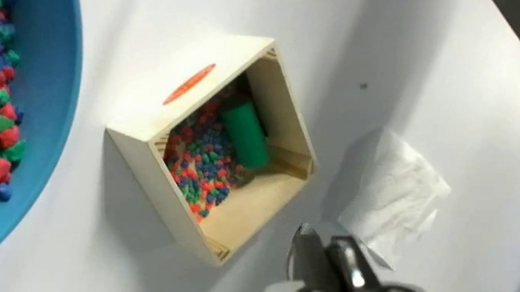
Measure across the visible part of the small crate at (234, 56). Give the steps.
Physical span ~ 15.2 cm
Edge pixels: (174, 59), (271, 216)
Span in the image = sqrt((271 - 174)**2 + (216 - 59)**2) = 185 px
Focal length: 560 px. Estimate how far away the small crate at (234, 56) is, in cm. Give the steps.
Depth = focal length * physical span / span in the image = 560 * 15.2 / 185 = 46.0 cm
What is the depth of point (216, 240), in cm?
47.0
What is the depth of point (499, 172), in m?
0.83
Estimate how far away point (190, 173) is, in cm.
47.7
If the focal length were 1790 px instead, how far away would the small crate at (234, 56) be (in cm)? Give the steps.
Depth = focal length * physical span / span in the image = 1790 * 15.2 / 185 = 147.1 cm
